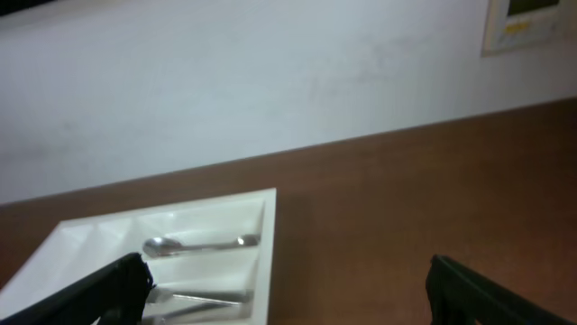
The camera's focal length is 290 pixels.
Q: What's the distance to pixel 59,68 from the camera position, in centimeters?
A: ~56cm.
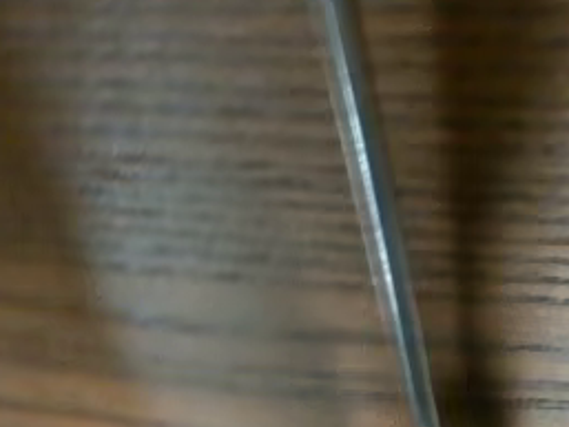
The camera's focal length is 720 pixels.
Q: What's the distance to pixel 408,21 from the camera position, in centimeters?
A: ~7cm.
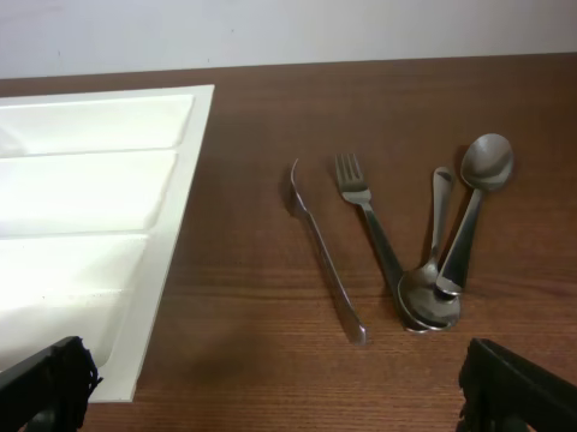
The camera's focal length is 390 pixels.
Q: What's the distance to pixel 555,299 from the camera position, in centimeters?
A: ~28cm.
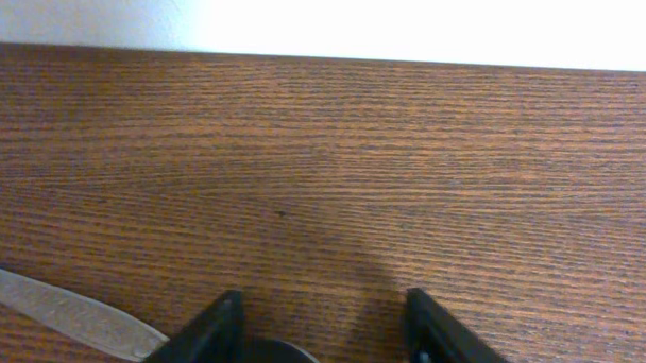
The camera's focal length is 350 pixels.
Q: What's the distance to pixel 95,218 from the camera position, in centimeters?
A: ~11cm.
